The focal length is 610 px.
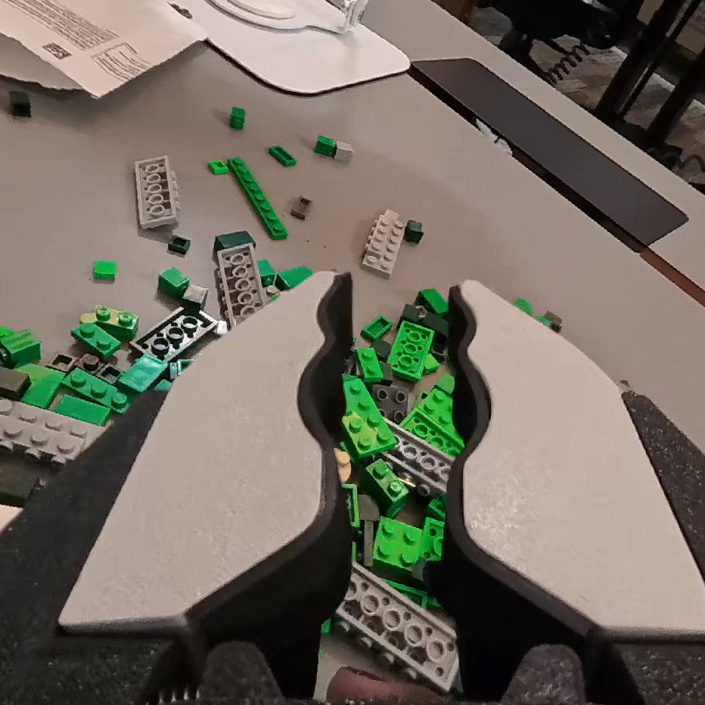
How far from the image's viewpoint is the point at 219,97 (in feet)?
1.25

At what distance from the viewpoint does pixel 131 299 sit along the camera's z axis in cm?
25.6

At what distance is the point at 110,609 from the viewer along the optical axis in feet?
0.22

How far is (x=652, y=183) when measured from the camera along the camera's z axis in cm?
50.5

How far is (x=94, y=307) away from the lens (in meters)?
0.25

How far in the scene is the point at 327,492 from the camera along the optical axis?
78 mm

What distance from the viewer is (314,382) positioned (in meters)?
0.10

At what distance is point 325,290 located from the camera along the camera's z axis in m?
0.12

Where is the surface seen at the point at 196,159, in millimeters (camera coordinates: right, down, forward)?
(-82, -105, 332)

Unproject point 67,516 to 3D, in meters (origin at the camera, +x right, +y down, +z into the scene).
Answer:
(-0.034, 0.019, 0.077)

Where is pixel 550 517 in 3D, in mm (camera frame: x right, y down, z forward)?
(24, 20, 73)

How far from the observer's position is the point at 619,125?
1892 mm
